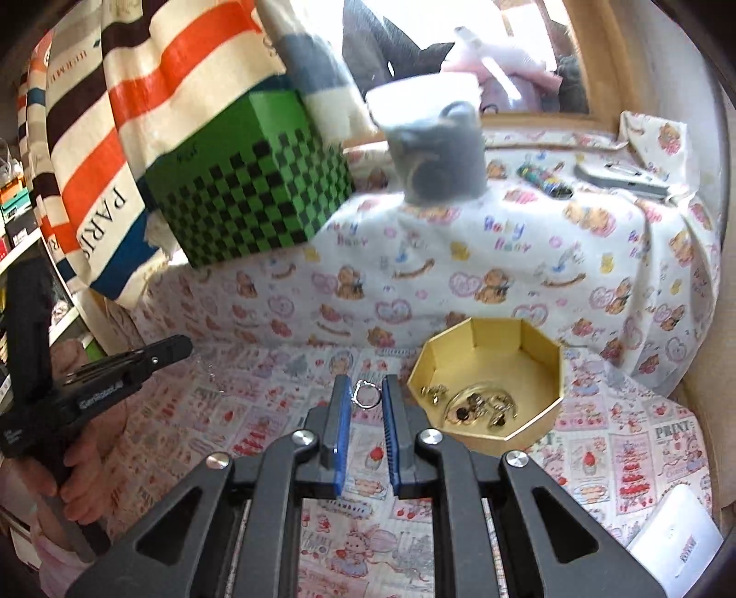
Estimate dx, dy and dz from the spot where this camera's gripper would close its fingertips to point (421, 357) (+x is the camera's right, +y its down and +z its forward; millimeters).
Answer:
(46, 4, 104)

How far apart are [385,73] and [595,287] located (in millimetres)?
538

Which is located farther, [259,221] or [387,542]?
[259,221]

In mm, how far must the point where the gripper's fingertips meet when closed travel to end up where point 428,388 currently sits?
135

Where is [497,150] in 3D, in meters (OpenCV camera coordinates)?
(0.137, -0.167, 0.237)

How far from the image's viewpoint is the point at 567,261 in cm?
17.6

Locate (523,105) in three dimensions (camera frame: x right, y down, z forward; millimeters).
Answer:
(211, -274, 258)

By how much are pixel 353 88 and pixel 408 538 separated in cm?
37.0

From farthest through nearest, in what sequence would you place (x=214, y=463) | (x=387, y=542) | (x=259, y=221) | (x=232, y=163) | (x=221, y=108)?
(x=221, y=108) > (x=259, y=221) > (x=232, y=163) > (x=387, y=542) > (x=214, y=463)

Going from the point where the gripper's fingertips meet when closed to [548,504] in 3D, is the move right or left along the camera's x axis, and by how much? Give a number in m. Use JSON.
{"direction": "right", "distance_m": 0.044}

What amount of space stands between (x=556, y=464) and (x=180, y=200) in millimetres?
400

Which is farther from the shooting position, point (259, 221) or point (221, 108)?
point (221, 108)

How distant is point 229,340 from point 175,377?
4.56 inches

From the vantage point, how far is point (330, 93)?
190 mm

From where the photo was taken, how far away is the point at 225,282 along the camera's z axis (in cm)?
31.5

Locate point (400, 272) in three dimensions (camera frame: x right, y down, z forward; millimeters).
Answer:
(30, -33, 243)

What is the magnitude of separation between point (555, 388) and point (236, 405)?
32.1 cm

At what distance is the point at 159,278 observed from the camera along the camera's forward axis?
14.23 inches

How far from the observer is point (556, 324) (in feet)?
0.735

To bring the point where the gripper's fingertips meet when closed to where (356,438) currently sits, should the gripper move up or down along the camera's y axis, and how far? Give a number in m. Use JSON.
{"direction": "down", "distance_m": 0.073}

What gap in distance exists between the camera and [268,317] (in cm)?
33.5

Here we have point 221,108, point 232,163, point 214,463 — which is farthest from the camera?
point 221,108

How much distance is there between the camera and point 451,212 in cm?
19.7

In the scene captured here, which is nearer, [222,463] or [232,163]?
[222,463]

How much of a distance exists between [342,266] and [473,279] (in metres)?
0.117

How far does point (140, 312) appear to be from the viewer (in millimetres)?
469

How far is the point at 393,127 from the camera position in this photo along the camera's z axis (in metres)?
0.182
